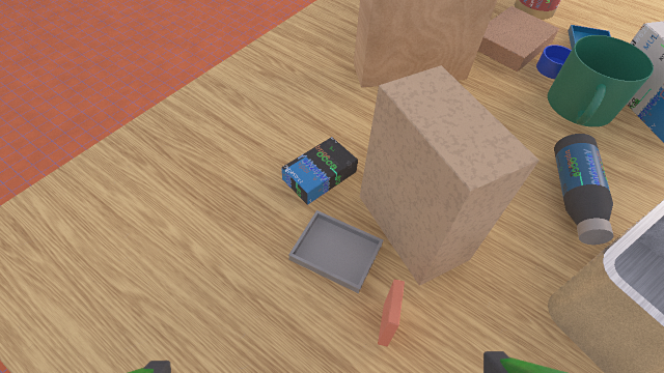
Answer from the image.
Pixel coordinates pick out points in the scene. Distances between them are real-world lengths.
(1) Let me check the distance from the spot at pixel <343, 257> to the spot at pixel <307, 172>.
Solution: 100 millimeters
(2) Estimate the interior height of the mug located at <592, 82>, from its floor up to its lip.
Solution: 71 millimeters
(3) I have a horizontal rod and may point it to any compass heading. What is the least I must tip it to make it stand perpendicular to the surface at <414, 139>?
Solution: 0°
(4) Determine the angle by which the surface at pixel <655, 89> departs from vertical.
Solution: 0°
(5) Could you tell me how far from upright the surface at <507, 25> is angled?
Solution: 90°
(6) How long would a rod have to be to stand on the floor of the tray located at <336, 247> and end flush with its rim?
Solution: 8 millimeters
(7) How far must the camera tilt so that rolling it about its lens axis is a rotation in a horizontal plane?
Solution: 37°
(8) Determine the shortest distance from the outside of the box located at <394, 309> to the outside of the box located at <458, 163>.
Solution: 34 millimeters
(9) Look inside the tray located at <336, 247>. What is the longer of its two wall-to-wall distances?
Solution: 70 millimeters
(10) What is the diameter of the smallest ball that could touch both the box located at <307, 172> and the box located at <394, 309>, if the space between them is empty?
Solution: 133 millimeters
